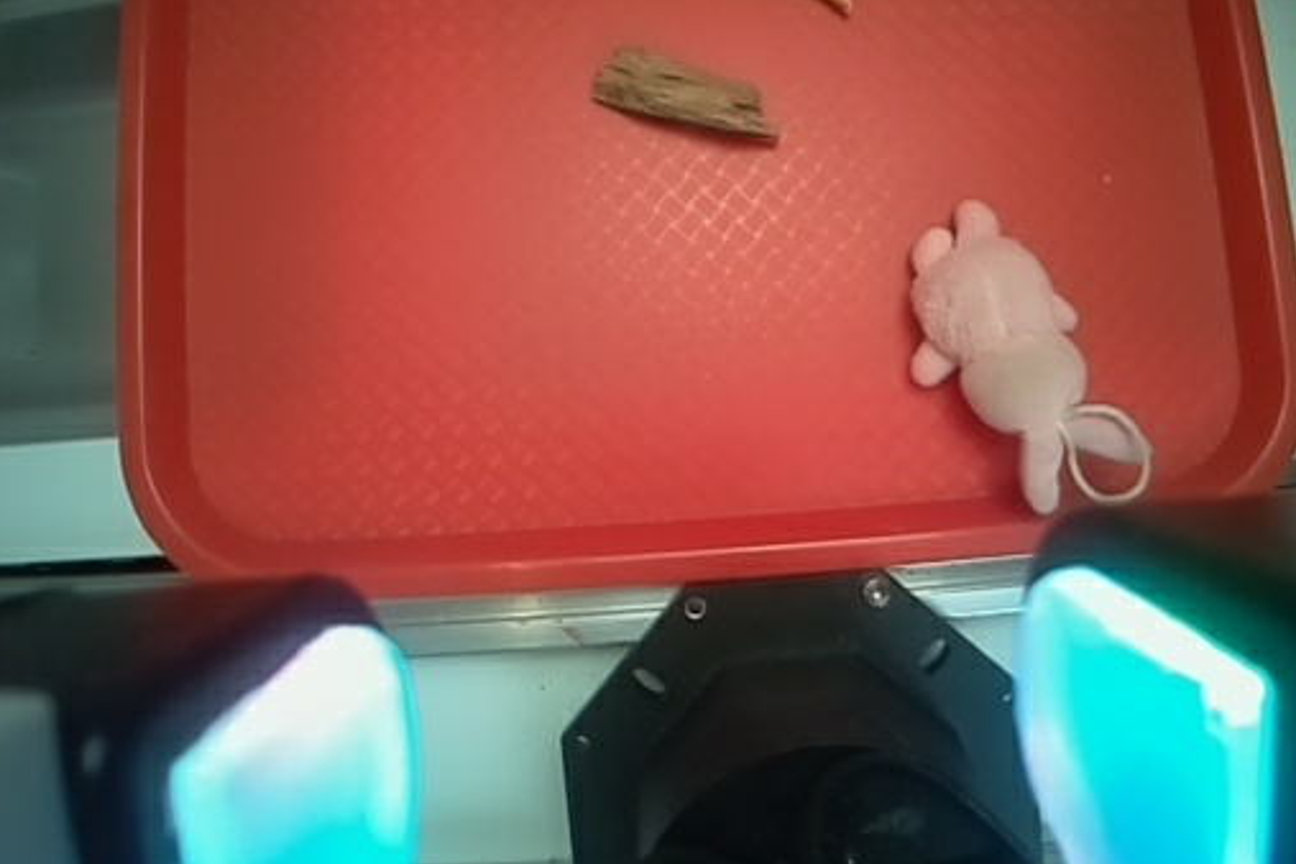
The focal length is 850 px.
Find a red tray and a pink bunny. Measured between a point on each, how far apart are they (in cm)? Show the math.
Red tray: pixel (461, 348), depth ≈ 31.3 cm
Pink bunny: pixel (998, 338), depth ≈ 29.3 cm
Offset in the image plane ≈ 19.3 cm
Depth offset = 31.3 − 29.3 = 2.0 cm
Straight-line distance = √(offset in the image plane² + depth offset²) = √(19.3² + 2.0²) = 19.4 cm
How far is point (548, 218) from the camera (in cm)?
31.7
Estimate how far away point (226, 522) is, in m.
0.305
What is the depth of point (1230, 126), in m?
0.315
